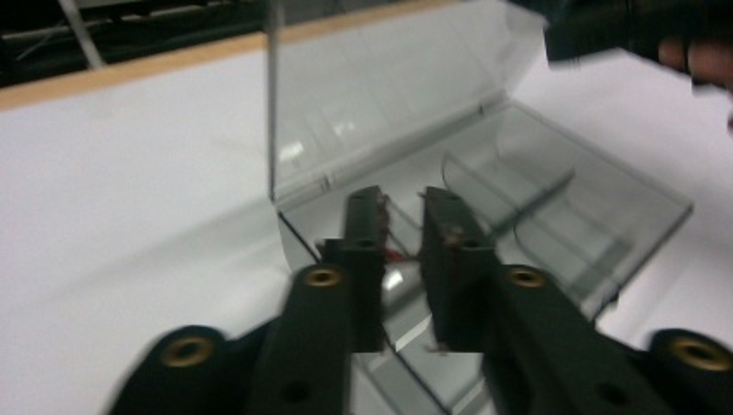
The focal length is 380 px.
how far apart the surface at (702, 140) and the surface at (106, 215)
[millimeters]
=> about 470 millimetres
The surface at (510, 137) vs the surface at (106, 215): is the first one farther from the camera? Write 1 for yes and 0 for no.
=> 1
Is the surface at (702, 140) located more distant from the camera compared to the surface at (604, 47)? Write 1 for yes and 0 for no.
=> 1
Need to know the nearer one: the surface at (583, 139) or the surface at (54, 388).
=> the surface at (54, 388)
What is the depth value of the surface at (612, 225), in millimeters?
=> about 248 millimetres
